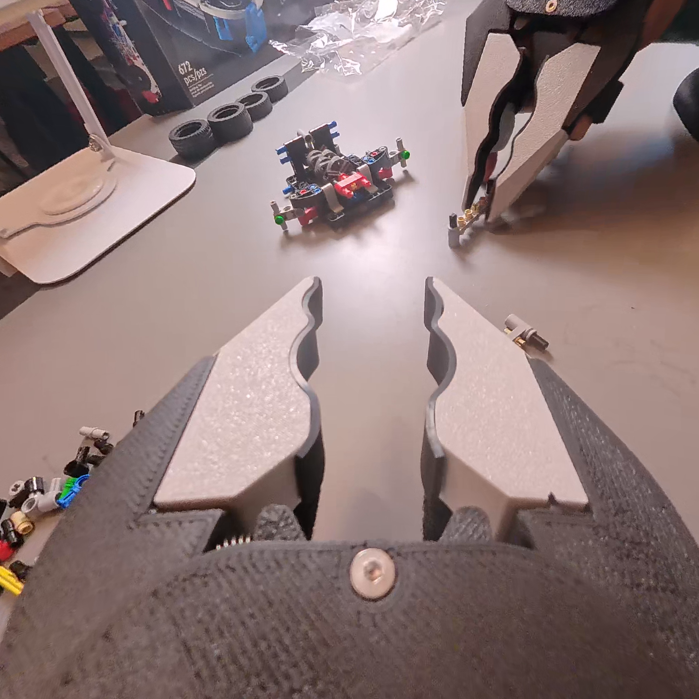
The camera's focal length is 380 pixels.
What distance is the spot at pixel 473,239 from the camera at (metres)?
around 0.242 metres
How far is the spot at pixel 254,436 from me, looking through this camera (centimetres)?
around 7.7 centimetres
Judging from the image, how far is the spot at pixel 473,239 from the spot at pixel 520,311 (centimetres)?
around 6.6 centimetres
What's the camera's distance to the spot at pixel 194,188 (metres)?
around 0.361 metres
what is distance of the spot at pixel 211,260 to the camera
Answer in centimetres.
around 29.4 centimetres
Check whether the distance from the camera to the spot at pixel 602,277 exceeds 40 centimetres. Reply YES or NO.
NO
